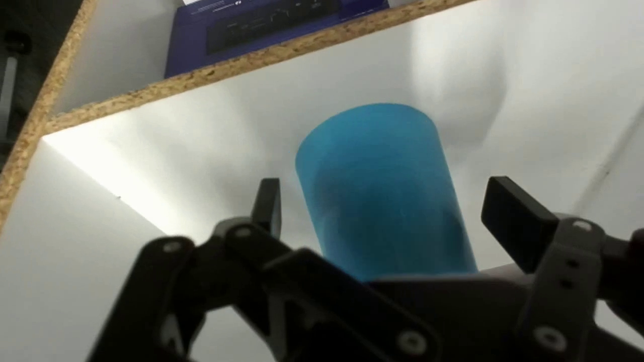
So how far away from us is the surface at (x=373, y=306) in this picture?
7.6 cm
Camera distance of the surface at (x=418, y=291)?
9.0 cm
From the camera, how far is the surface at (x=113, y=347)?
7.3 cm
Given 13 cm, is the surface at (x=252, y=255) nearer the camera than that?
yes
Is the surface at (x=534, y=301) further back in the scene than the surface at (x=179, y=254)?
no
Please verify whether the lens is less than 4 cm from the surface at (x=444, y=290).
no
